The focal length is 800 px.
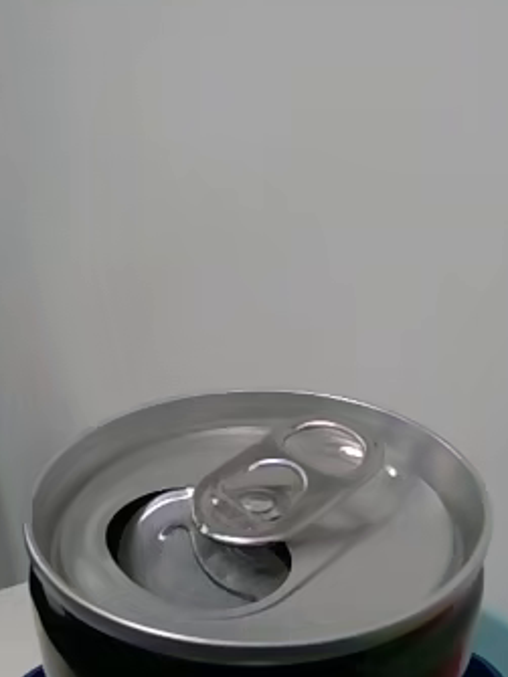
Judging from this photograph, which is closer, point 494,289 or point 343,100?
point 494,289

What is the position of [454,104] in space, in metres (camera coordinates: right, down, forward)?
(0.100, -0.117, 0.408)

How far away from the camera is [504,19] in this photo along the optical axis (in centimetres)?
37.9

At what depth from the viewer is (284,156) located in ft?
1.723

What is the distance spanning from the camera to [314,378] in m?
0.530

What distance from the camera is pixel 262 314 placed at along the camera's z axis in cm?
56.9

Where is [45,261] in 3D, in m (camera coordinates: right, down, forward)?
(-0.233, -0.085, 0.900)

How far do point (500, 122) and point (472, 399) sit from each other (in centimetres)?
14.0

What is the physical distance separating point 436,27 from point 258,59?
155 mm

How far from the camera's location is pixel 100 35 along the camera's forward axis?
717 millimetres

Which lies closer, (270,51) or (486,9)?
(486,9)

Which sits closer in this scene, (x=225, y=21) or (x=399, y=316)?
(x=399, y=316)

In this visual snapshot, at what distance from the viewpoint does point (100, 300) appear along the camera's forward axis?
2.601 ft

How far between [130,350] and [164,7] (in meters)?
0.297

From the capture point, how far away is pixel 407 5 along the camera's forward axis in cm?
42.6

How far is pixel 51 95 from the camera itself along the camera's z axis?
0.825m

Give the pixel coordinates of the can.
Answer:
(256, 639)

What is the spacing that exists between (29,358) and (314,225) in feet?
1.919
